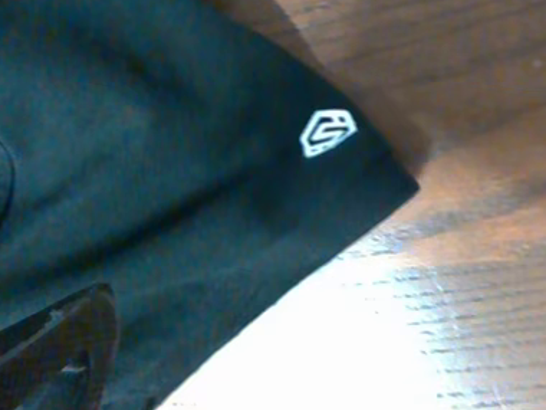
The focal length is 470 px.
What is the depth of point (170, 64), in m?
0.146
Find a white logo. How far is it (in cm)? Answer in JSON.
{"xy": [331, 128], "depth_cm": 15.2}
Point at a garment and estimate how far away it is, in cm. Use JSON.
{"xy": [132, 154], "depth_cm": 14.5}
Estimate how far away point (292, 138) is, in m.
0.152
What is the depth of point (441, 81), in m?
0.151
